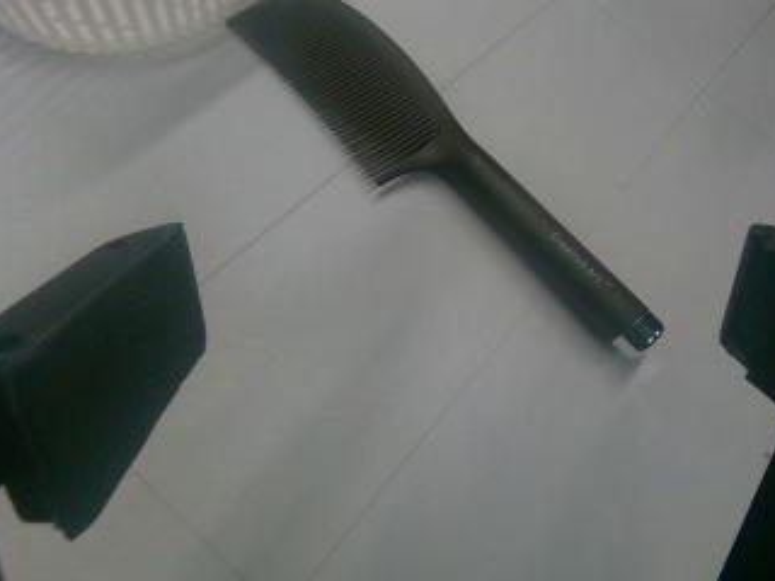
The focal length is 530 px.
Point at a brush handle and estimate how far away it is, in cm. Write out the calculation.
Location: (616, 315)
Opposite edges: (449, 148), (646, 345)
Span in pixels = sqrt((646 - 449)^2 + (345 - 148)^2) = 279 px
Real span ≈ 10.6 cm
Depth = focal length * real span / span in pixels = 530 * 10.6 / 279 = 20.1 cm
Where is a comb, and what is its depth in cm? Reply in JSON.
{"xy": [340, 64], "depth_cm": 22.5}
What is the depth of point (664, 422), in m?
0.199
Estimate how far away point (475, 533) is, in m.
0.169
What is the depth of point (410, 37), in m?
0.246
